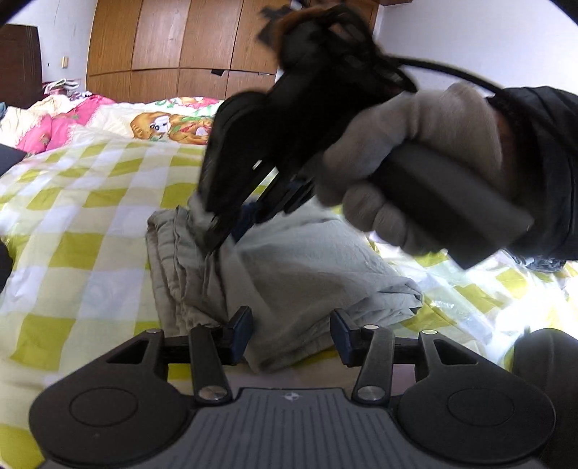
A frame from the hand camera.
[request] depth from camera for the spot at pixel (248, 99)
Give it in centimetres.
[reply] That's 11.9 centimetres.
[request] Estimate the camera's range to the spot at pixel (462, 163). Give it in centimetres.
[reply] Roughly 9.7 centimetres.
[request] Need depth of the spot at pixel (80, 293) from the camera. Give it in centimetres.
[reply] 17.5 centimetres.
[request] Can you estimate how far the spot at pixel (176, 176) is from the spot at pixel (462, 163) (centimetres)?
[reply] Just about 36.9 centimetres.
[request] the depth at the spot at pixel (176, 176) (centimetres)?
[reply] Estimated at 36.4 centimetres.
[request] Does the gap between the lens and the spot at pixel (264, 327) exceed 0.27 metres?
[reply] no
